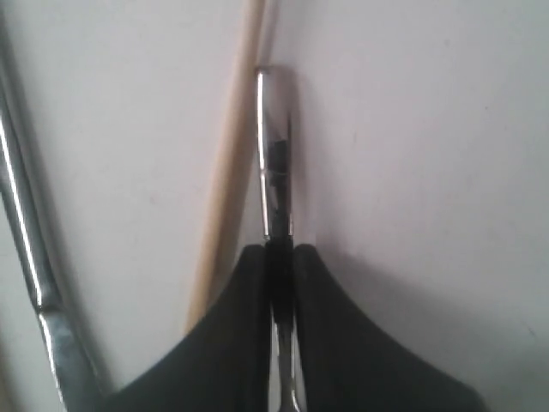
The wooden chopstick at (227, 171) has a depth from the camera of 13.1 centimeters.
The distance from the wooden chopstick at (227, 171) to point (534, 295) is 10.0 centimeters.
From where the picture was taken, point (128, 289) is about 13.8 centimeters away.
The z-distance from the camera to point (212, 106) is 13.1 centimeters.
